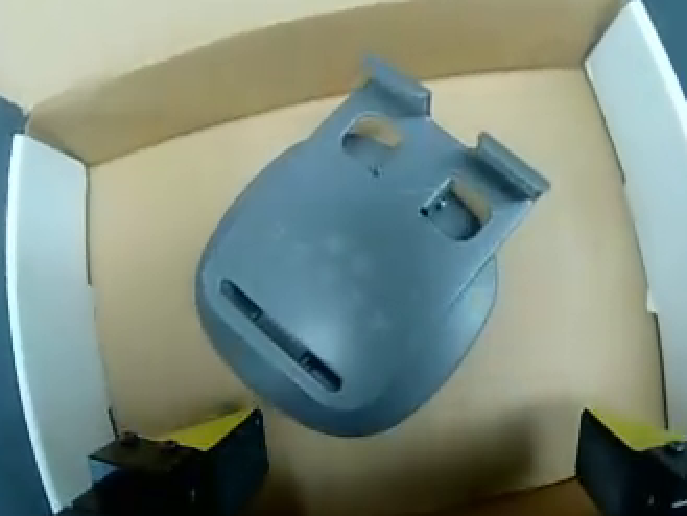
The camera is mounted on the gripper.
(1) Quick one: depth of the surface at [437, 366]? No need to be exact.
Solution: 12 centimeters
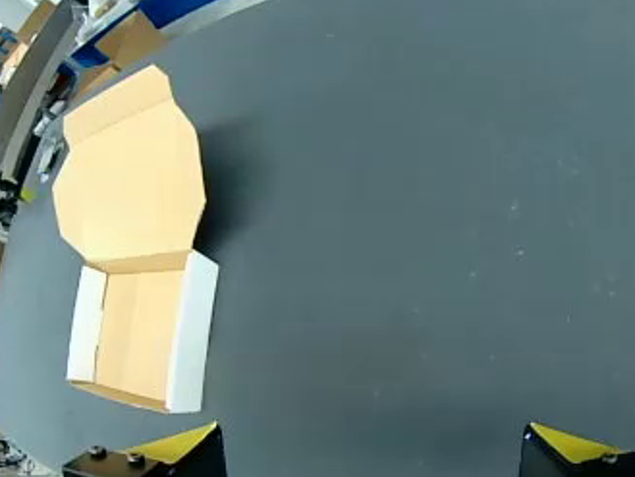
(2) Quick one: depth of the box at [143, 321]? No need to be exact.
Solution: 41 centimeters
